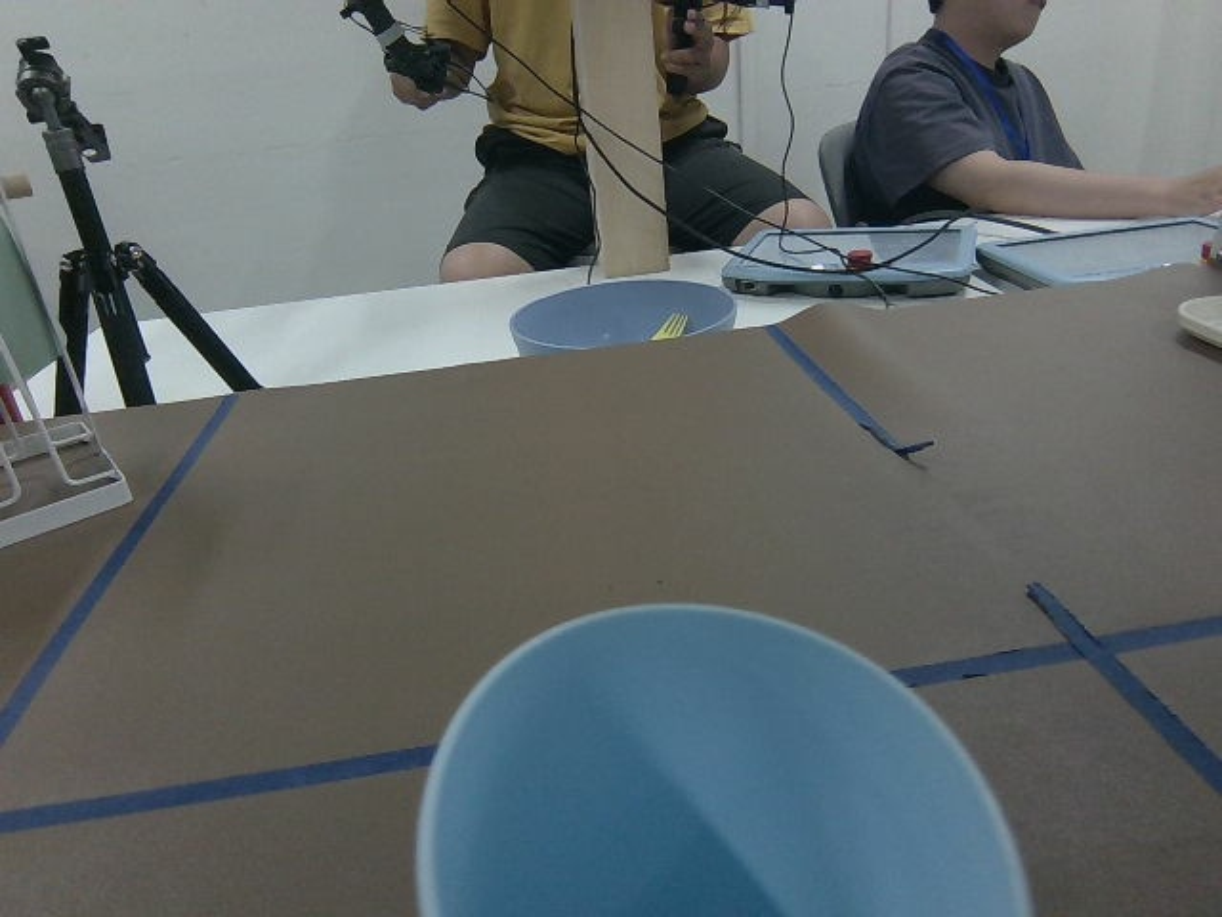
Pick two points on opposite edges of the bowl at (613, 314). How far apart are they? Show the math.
Physical size ≈ 19.6 cm
Edges: (510, 326), (731, 297)
Apparent size = √((731 − 510)² + (326 − 297)²) = 223 px
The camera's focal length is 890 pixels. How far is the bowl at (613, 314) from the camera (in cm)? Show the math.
Distance from the camera = focal length × physical size ÷ apparent size = 890 × 19.6 ÷ 223 = 78.2 cm
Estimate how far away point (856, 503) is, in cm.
42.7
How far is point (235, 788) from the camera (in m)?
0.297
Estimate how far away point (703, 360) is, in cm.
62.3
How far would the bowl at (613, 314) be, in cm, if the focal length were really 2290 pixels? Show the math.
Distance from the camera = focal length × physical size ÷ apparent size = 2290 × 19.6 ÷ 223 = 201.3 cm
